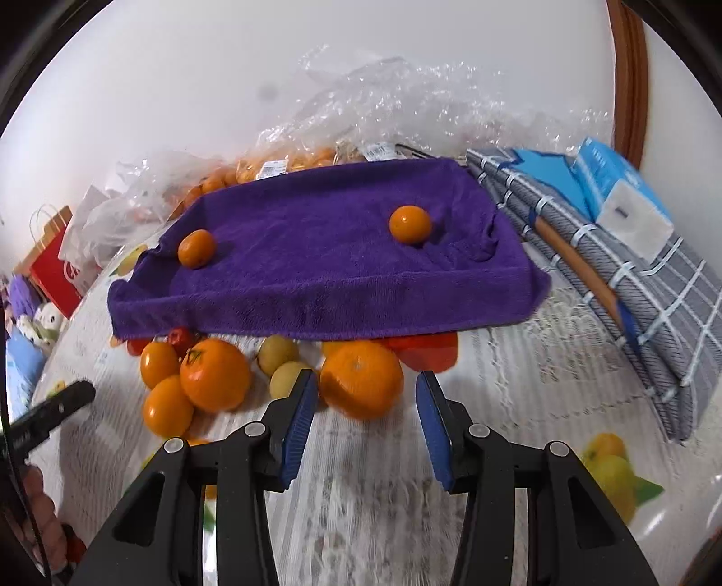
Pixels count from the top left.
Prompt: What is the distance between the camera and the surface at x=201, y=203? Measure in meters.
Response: 0.298 meters

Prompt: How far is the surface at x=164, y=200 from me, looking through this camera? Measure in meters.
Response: 0.303 meters

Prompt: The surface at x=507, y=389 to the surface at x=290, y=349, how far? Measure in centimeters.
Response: 12.2 centimeters

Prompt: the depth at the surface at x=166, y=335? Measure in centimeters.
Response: 18.8 centimeters

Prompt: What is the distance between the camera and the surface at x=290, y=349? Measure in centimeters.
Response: 14.9 centimeters

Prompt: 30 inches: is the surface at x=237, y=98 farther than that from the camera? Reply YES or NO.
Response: NO

